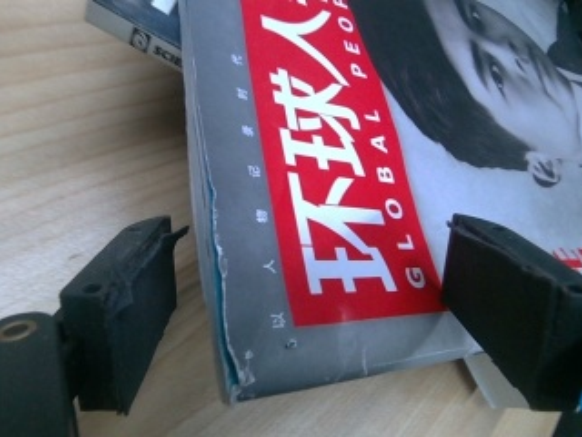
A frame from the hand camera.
- Check: the spot at (450, 330) nearer than 40 millimetres to camera?
- Nope
- depth from camera for the spot at (262, 288)
- 80 millimetres
- is the camera less than 90 millimetres away from the spot at (179, 201)
- Nope
- Can you tell how far the spot at (195, 73) is from the camera?
- 82 millimetres
- How far is the spot at (315, 376) from where the picture was taken?
- 78 millimetres
- Is the spot at (222, 99) less than 100 millimetres out from the lens?
- Yep
- Looking at this photo, what's the depth of the spot at (131, 263)?
- 72 millimetres
- how far between the spot at (262, 288) and the spot at (131, 263)
- 26 millimetres
